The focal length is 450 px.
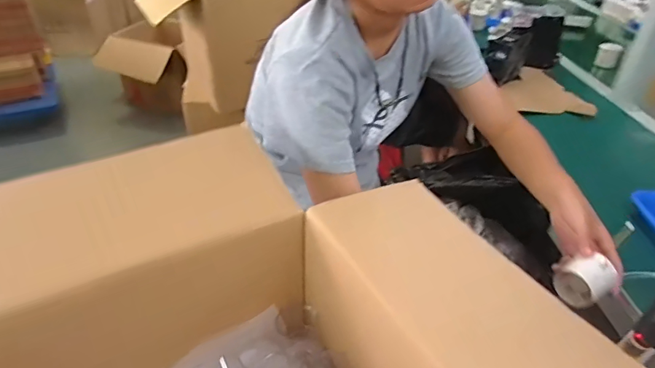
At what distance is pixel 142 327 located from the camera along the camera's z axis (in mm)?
715

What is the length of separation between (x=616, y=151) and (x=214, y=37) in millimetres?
1216

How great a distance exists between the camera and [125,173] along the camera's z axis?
732 mm

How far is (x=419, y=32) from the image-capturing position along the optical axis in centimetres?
76.3

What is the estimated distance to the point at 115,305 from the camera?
699 mm

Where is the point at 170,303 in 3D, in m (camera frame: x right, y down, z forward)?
(-0.262, 0.200, 0.745)

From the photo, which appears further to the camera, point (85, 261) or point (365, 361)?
point (85, 261)

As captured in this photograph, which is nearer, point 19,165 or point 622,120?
point 622,120

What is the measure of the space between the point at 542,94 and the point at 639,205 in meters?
0.48

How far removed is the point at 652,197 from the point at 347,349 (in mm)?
574

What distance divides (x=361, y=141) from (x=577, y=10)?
69.07 inches

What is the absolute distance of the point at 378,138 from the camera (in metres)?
0.81

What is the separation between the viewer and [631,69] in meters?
1.08

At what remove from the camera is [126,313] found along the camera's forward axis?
0.71 meters

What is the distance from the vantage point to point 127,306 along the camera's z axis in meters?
0.71

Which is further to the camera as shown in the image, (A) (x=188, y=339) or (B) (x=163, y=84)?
(B) (x=163, y=84)

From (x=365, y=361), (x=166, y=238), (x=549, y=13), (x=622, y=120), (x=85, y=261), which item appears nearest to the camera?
(x=365, y=361)

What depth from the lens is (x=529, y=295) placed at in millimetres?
472

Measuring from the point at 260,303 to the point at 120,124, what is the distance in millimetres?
2106

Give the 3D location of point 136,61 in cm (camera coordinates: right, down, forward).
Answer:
(-93.3, -59.7, 217.9)

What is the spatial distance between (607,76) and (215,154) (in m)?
1.16

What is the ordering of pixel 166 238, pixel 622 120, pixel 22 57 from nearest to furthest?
pixel 166 238
pixel 622 120
pixel 22 57

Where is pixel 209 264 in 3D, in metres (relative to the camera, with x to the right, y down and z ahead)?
(-0.206, 0.141, 0.782)
